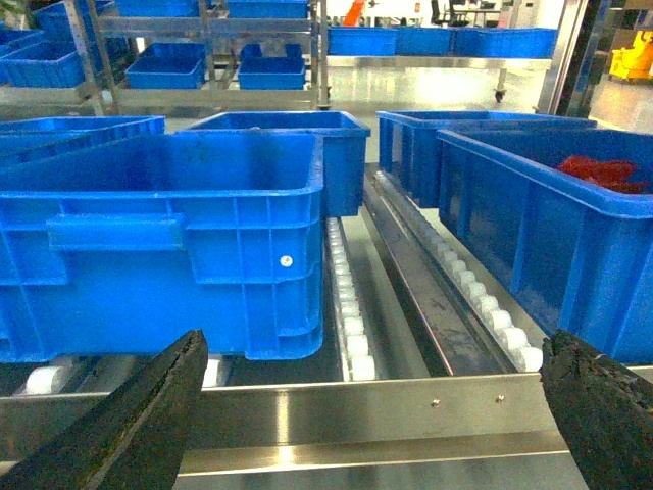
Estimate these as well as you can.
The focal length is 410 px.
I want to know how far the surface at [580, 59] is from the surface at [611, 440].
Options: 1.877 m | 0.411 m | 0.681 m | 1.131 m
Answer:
1.131 m
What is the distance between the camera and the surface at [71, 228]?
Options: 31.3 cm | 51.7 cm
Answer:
31.3 cm
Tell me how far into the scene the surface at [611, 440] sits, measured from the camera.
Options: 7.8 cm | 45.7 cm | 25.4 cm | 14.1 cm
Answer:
7.8 cm
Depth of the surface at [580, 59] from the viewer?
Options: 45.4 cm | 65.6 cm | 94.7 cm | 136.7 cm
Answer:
94.7 cm
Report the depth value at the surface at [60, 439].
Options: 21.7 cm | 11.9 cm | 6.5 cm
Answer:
6.5 cm
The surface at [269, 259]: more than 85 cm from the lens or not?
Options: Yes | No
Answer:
No
